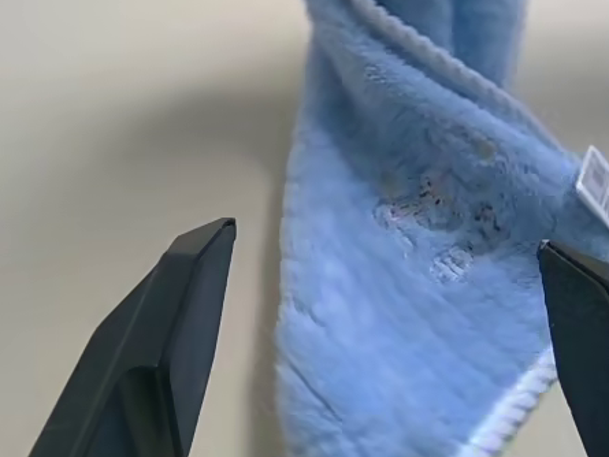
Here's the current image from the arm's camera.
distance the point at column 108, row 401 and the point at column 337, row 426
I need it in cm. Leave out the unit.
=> 10.5
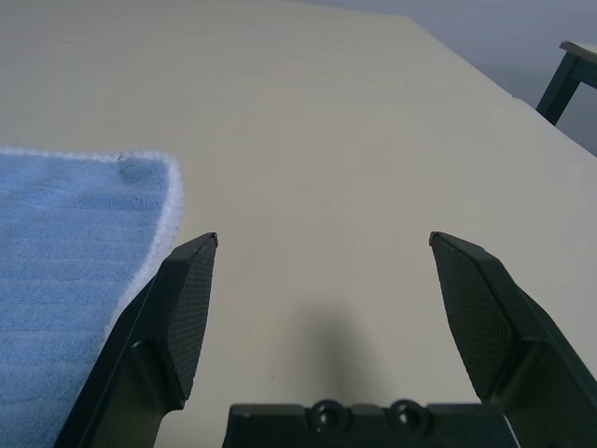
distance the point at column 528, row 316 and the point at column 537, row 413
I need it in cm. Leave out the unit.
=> 2.0
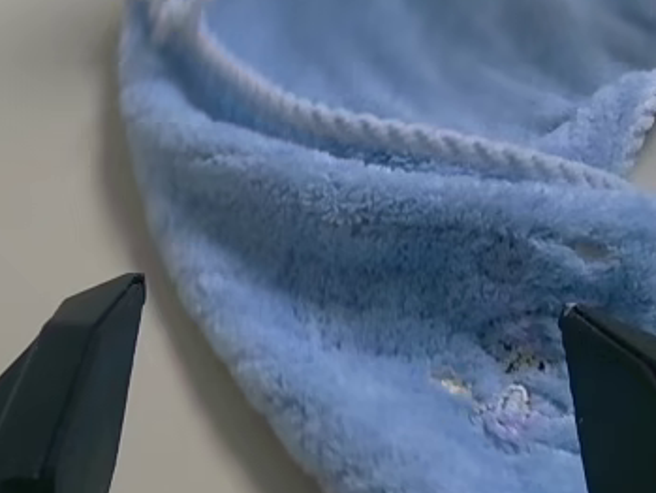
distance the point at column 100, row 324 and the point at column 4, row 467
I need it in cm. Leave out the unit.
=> 2.8
